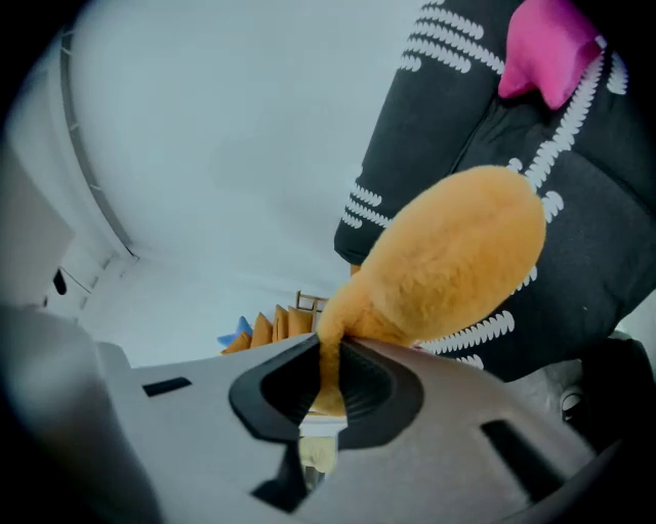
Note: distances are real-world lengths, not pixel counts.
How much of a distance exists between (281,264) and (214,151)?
2.369ft

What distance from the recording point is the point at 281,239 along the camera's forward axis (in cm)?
83.4

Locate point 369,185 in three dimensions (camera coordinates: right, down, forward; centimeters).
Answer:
(14.5, -26.0, 53.1)

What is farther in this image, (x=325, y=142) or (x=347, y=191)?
(x=347, y=191)

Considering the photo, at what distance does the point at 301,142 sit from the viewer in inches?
18.85

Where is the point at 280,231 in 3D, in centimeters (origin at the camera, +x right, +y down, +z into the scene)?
(-26.2, -13.1, 79.2)

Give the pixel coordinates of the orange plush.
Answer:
(452,256)

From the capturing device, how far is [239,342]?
0.730 meters

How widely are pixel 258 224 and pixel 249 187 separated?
204mm

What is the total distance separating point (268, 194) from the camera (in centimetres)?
64.0

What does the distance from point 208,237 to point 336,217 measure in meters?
0.828

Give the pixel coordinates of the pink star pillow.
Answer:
(548, 47)

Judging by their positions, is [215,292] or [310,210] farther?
[215,292]

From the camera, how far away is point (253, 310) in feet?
3.468

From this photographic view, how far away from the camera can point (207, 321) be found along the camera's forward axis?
0.904 m

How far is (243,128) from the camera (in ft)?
1.407

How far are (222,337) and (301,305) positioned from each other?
0.562 meters

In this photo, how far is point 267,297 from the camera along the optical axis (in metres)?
1.144

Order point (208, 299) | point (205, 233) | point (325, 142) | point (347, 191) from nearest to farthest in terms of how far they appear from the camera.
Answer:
point (325, 142), point (347, 191), point (205, 233), point (208, 299)
